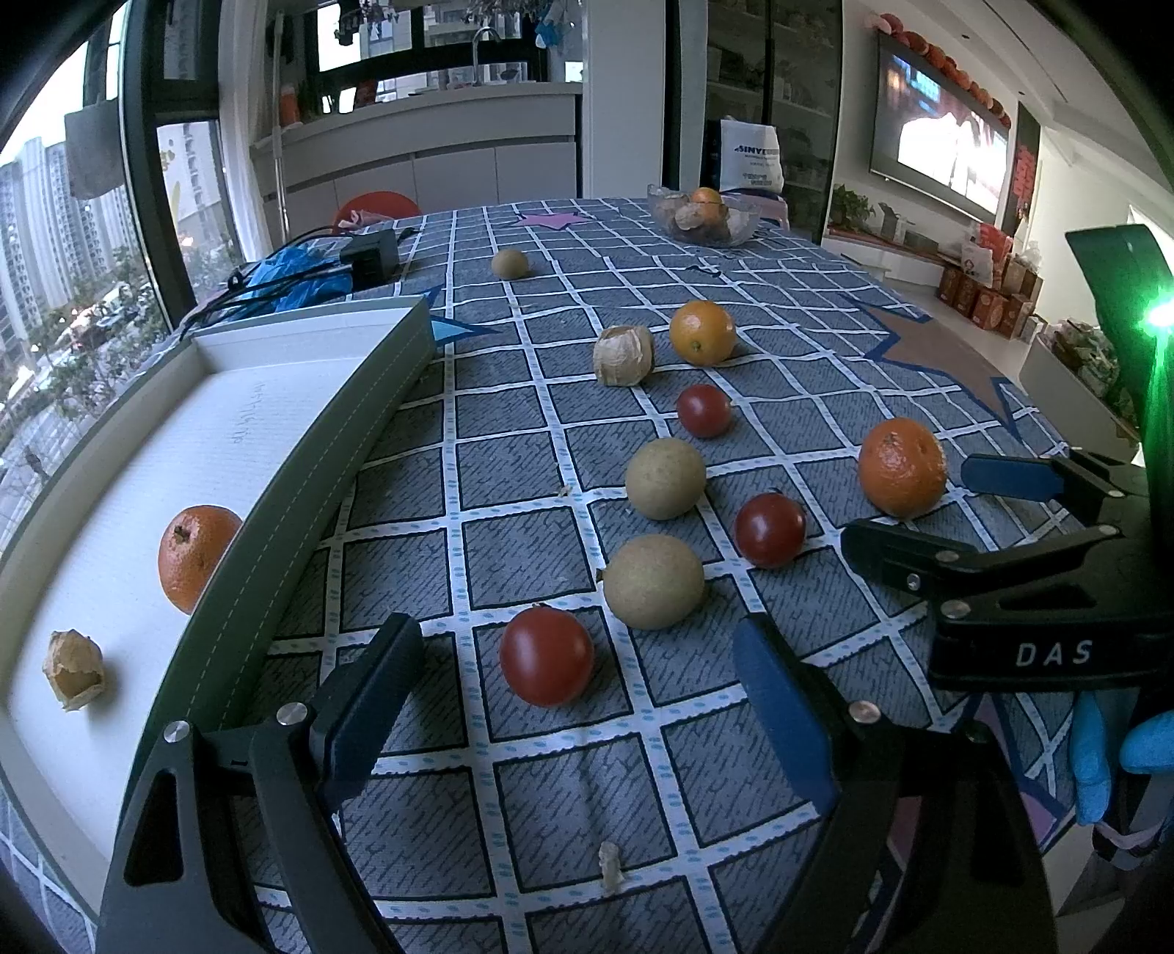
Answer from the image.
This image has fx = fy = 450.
open gripper how much for the red cherry tomato at [548, 650]?
2 cm

Ranking the tray at [258, 419] and the red cherry tomato at [548, 650] by distance from the camera, which comes out farther?
The tray

